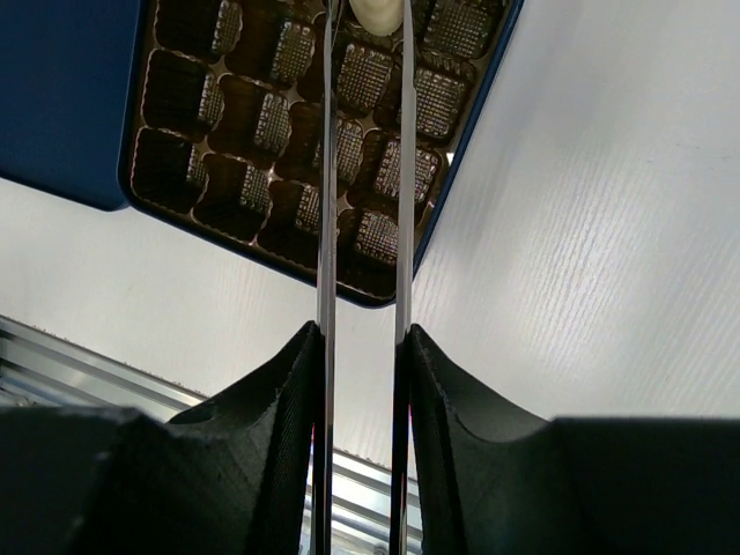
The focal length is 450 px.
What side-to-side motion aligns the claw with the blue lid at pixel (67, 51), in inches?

Left: 8.2 inches.

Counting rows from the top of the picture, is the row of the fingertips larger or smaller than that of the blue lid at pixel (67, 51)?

Larger.

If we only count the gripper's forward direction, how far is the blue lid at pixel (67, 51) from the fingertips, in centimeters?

23.6 centimeters.

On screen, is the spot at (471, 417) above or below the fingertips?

Below.

